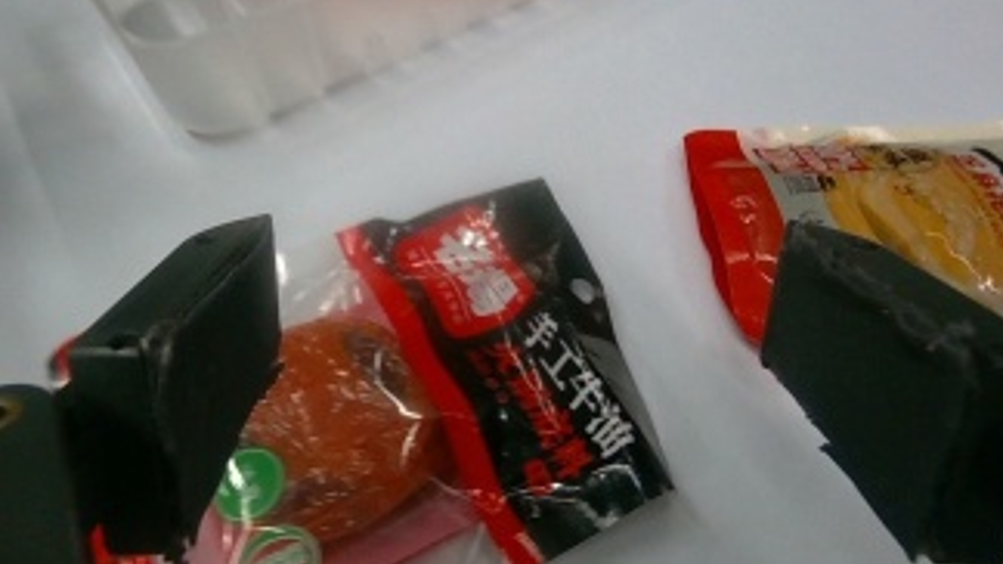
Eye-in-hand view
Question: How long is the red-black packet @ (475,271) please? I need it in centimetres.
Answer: 10.4 centimetres

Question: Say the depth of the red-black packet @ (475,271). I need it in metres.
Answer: 0.205 metres

